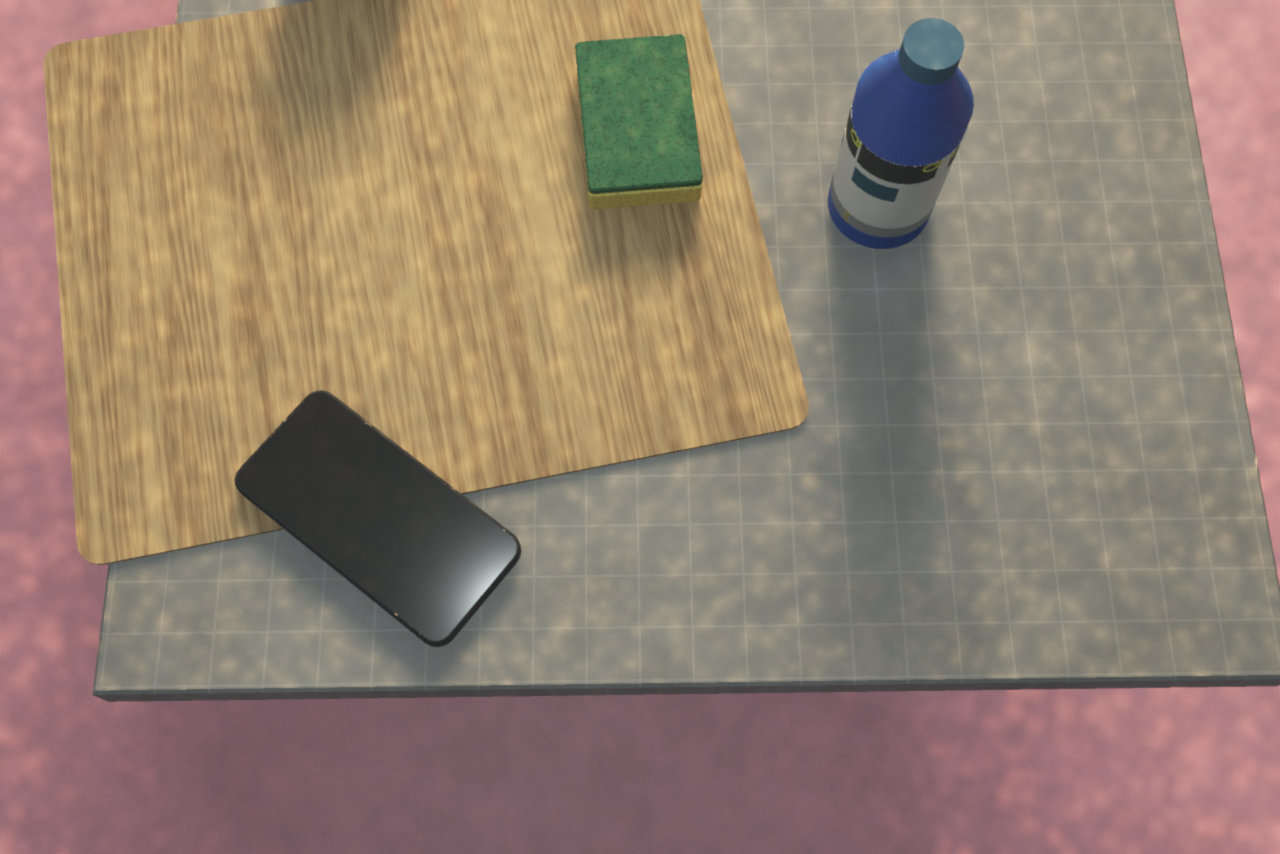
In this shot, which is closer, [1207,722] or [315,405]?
[315,405]

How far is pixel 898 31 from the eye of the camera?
33.66 inches

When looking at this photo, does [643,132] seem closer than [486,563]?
No

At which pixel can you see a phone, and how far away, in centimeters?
[379,517], 73.2 centimeters

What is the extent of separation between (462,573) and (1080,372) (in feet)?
1.201

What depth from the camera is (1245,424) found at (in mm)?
765

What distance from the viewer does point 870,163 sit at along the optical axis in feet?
2.382

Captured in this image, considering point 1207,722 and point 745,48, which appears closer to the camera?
point 745,48

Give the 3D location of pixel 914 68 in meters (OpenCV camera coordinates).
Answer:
(0.134, -0.175, 0.665)

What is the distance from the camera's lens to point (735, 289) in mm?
789

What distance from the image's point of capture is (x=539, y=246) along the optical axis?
79.8 cm

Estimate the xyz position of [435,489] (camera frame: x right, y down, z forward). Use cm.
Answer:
(-11.1, 3.4, 73.8)

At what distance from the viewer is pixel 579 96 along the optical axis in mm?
815

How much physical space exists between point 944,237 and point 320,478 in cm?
38.6

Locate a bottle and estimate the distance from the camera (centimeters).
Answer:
(901,137), 69.7 centimeters

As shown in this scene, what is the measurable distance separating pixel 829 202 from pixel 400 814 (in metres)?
0.802

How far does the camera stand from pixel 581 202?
80.9 cm

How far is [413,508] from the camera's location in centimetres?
73.4

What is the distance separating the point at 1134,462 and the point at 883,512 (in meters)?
0.145
